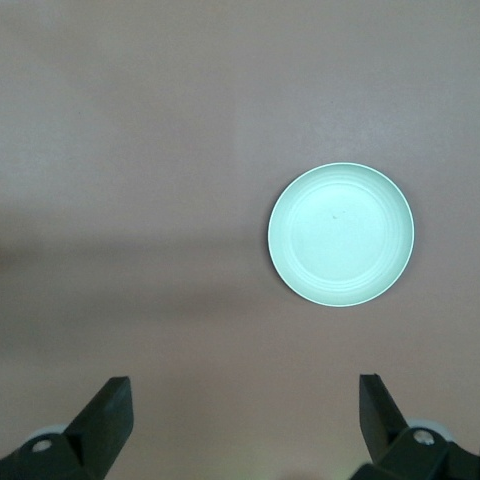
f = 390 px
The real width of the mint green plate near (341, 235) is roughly 22.5 cm.
